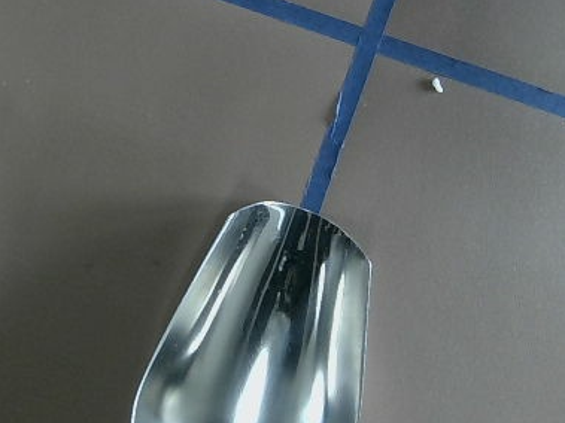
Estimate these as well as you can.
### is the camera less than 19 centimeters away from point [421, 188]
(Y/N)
N

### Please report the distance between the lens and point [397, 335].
35.0 centimeters from the camera.

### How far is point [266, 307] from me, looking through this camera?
That's 32.4 centimeters.

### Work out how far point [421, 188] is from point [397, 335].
roughly 7.4 centimeters

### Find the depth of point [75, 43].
About 33.0 centimeters.

